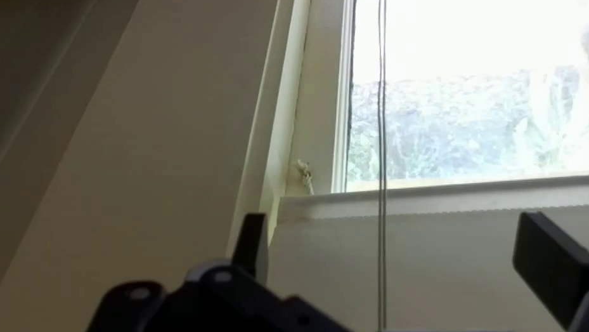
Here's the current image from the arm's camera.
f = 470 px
> What's the range from the camera to the spot at pixel (370, 29) in inches? Return JSON.
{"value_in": 19.5}
> how much further is the spot at pixel (367, 179) than the spot at pixel (19, 331) from the cam
Give it in inches. Return JSON.
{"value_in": 3.9}
> depth from camera for the spot at pixel (293, 154)
Give it in inches. Return JSON.
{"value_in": 14.4}
